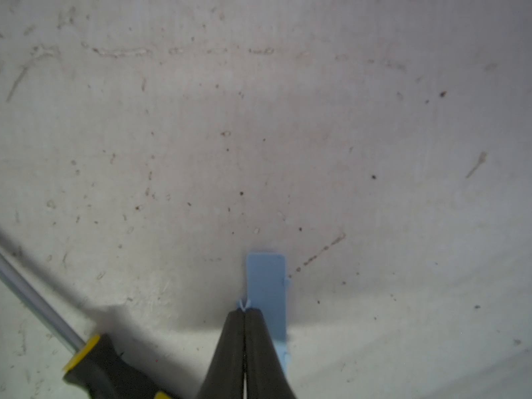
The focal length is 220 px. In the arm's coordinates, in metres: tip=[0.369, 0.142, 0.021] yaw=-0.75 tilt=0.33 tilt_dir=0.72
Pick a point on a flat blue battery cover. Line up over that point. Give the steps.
Flat blue battery cover: pixel (267, 283)
Going straight down, the gripper lands at: (243, 322)
Error right in the picture ≈ 0.010 m
Error up in the picture ≈ 0.014 m
Picture right, in the arm's axes = (cos(yaw), sin(yaw)) = (cos(-0.75), sin(-0.75)) = (0.732, -0.682)
Picture up, in the arm's axes = (-sin(yaw), cos(yaw)) = (0.682, 0.732)
Move = error right × picture right + error up × picture up = 0.010 × (0.732, -0.682) + 0.014 × (0.682, 0.732) = (0.017, 0.003) m
Target = tip + move = (0.369, 0.142) + (0.017, 0.003) = (0.386, 0.145) m
Length of the move = √(0.017² + 0.003²) = 0.017 m
Already lined up (within 0.02 m)? 0.017 < 0.02, so yes
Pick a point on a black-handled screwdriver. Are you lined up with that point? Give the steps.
Black-handled screwdriver: pixel (28, 289)
Going straight down, the gripper lands at: (243, 322)
Error right in the picture ≈ -0.092 m
Error up in the picture ≈ 0.012 m
Picture right, in the arm's axes = (cos(yaw), sin(yaw)) = (cos(-0.75), sin(-0.75)) = (0.732, -0.682)
Picture up, in the arm's axes = (-sin(yaw), cos(yaw)) = (0.682, 0.732)
Move = error right × picture right + error up × picture up = -0.092 × (0.732, -0.682) + 0.012 × (0.682, 0.732) = (-0.059, 0.072) m
Target = tip + move = (0.369, 0.142) + (-0.059, 0.072) = (0.310, 0.214) m
Length of the move = √((-0.059)² + 0.072²) = 0.093 m
Lined up (within 0.02 m)? 0.093 ≥ 0.02, so no
